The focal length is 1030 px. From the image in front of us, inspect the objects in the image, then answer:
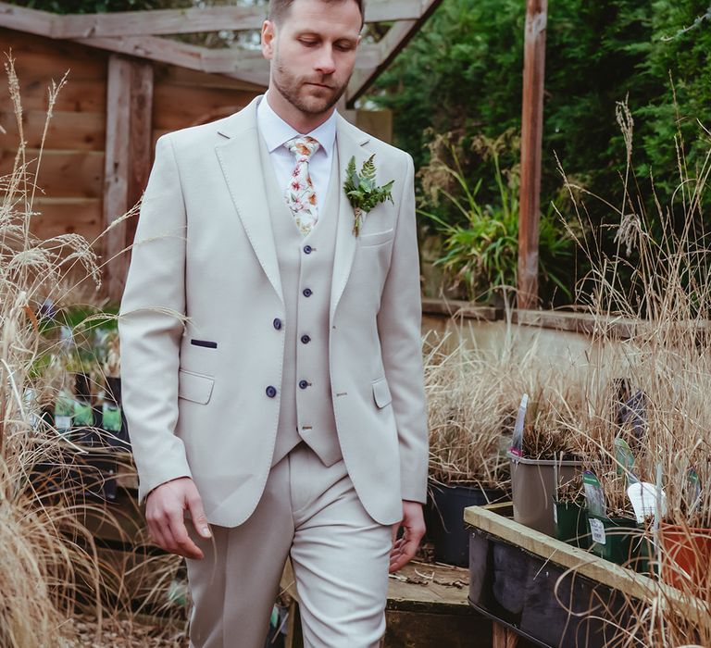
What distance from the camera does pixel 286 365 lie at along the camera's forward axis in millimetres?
2268

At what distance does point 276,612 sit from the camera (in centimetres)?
370

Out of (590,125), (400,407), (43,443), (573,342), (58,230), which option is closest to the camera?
(43,443)

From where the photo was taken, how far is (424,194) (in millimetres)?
7016

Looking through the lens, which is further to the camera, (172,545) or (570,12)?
(570,12)

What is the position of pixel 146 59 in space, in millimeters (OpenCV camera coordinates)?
(-1412, -1788, 6992)

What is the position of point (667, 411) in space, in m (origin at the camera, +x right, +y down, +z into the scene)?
(0.72, 0.20, 2.38)

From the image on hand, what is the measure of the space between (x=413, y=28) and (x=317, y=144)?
3.69m

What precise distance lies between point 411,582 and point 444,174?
11.9 feet

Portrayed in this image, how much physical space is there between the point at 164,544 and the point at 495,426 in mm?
1669

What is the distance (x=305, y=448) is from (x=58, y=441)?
1.73 ft

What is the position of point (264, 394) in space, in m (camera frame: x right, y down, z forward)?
(-0.19, 0.15, 2.21)

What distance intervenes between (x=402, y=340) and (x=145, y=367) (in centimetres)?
65

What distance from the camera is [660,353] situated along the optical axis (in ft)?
8.42

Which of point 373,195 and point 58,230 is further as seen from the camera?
point 58,230

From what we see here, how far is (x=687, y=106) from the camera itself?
4445 mm

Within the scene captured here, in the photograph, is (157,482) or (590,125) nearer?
(157,482)

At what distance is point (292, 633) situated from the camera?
335 cm

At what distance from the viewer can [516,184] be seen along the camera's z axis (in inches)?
241

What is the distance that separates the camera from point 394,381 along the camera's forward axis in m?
2.53

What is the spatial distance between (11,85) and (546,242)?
3791mm

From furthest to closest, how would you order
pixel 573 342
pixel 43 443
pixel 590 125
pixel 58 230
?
pixel 58 230 → pixel 590 125 → pixel 573 342 → pixel 43 443

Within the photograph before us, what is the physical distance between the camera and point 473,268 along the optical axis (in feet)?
19.0
